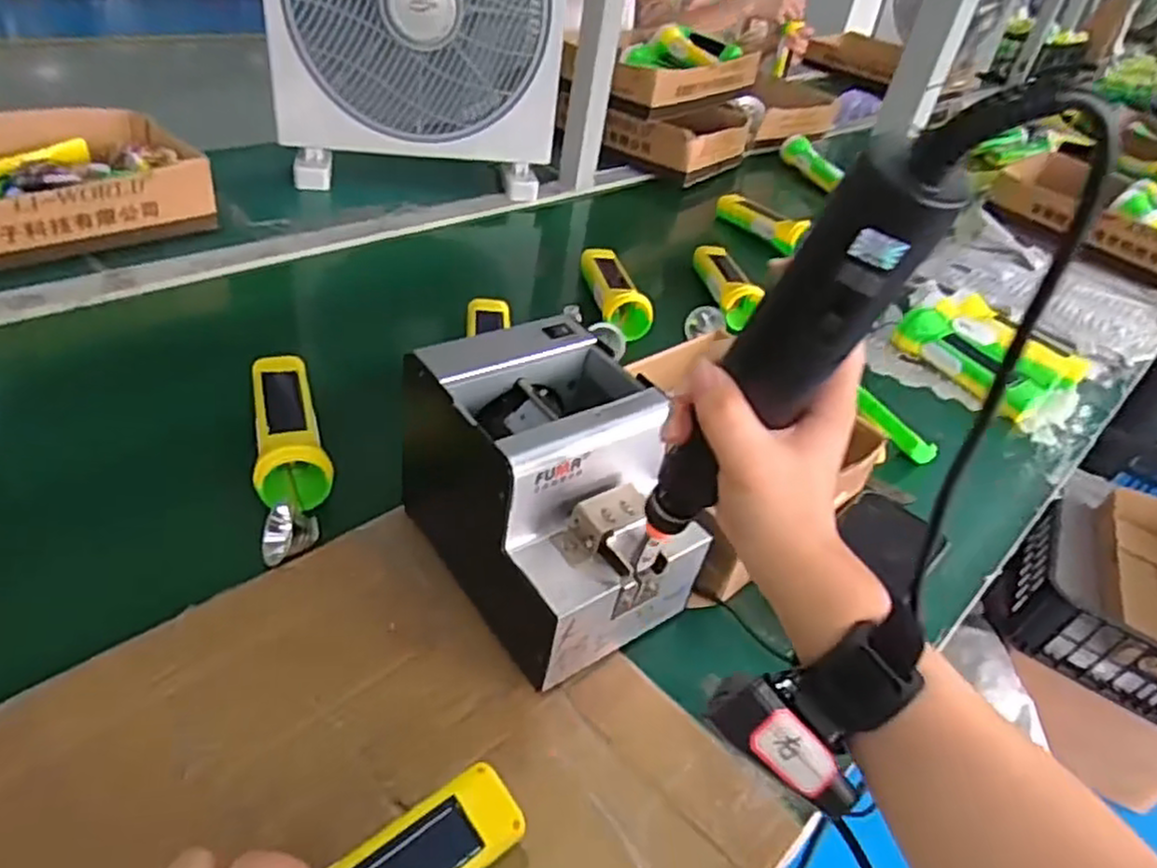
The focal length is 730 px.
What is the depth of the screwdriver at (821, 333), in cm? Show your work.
Edges: (914, 178), (651, 535)
Real size across the line of sight ≈ 20.1 cm
Size in pixels = √((914 − 651)² + (535 − 178)²) = 443 px
Distance from the camera = focal length × real size / size in pixels = 730 × 20.1 / 443 = 33.1 cm
